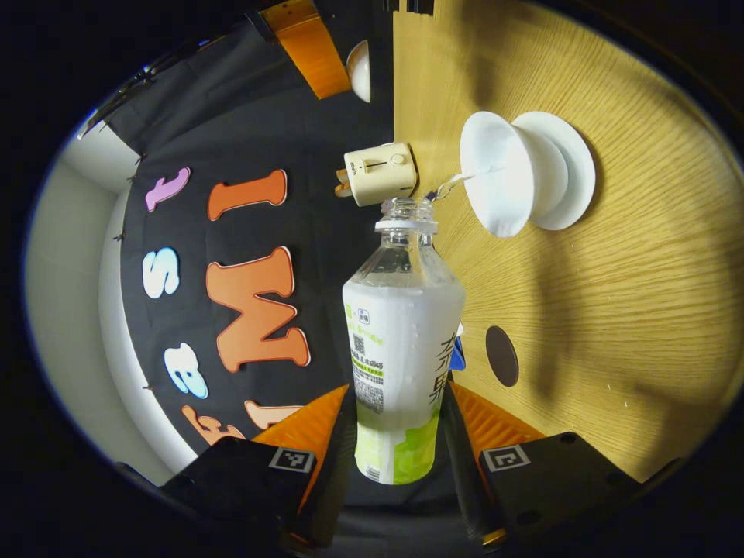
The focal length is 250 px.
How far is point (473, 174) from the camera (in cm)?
14.1
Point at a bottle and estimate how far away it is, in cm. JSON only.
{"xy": [401, 341], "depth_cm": 9.2}
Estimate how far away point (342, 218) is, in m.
0.645
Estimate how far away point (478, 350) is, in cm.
36.4
